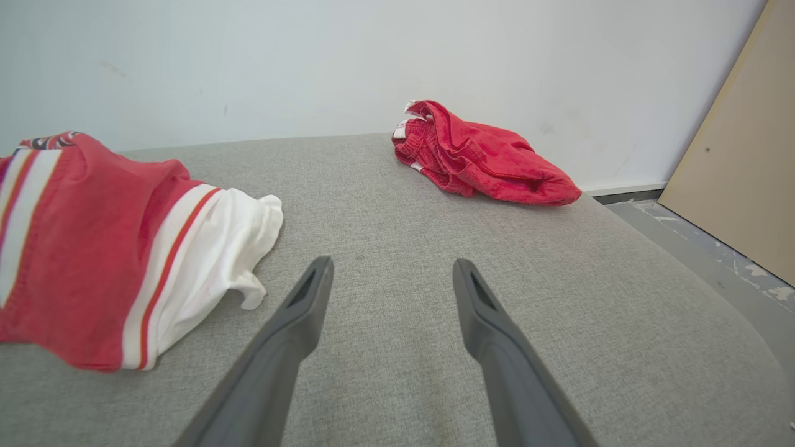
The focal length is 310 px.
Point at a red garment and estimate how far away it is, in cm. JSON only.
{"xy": [473, 157], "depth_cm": 27.7}
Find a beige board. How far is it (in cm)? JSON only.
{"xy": [730, 191], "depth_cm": 82.4}
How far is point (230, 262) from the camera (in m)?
0.166
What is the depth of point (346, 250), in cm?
22.7
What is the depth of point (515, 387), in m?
0.065
